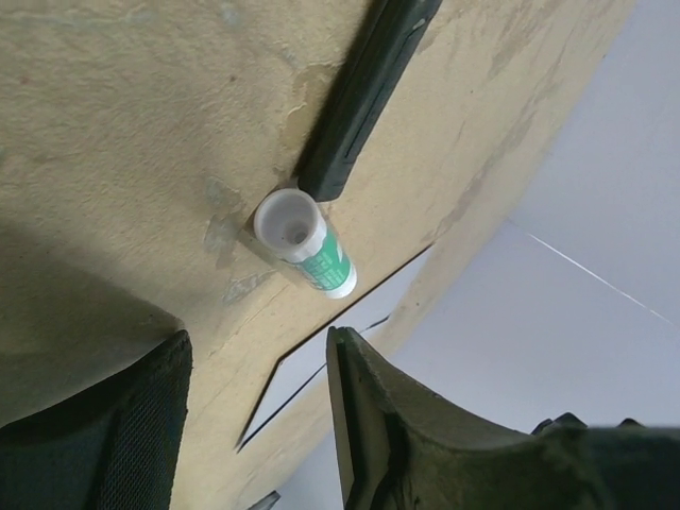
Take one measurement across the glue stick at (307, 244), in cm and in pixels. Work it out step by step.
Actual size ≈ 1.6 cm
Opposite edges: (290, 263), (327, 225)
Apparent size = √((327 - 290)² + (263 - 225)²) = 53 px
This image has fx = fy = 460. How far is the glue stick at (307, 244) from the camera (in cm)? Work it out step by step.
Depth = focal length × actual size / apparent size = 460 × 1.6 / 53 = 13.9 cm
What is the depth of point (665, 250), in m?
0.709
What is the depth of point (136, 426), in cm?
8.6
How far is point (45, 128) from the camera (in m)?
0.072
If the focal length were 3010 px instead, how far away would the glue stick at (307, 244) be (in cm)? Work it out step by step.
Depth = focal length × actual size / apparent size = 3010 × 1.6 / 53 = 90.9 cm
